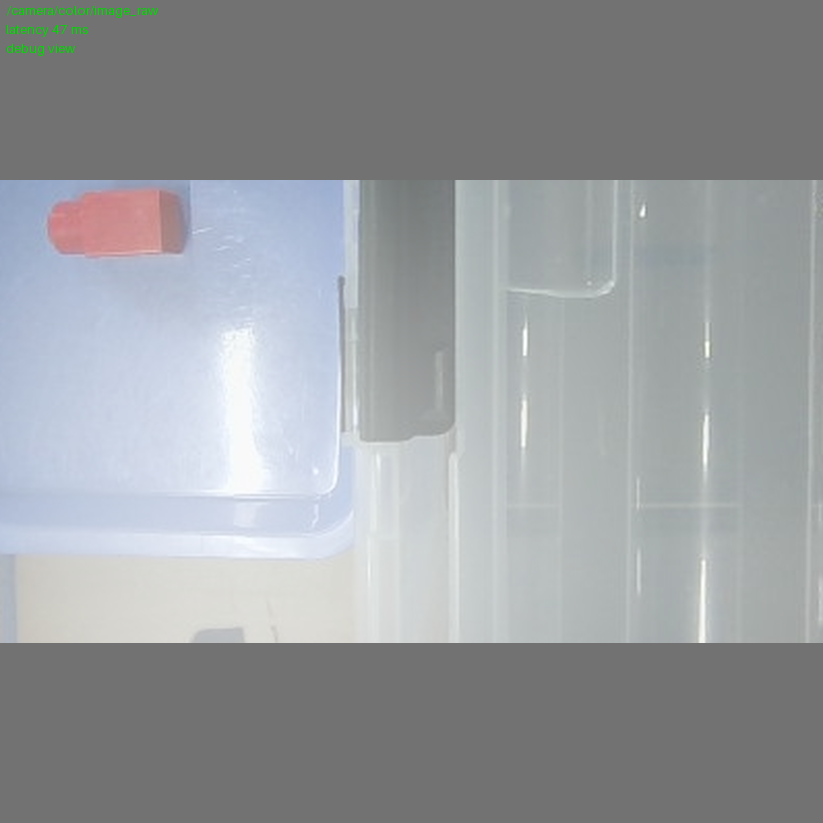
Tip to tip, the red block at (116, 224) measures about 6.2 cm.
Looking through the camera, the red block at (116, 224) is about 45.8 cm away.
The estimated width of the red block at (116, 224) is 3.2 cm.
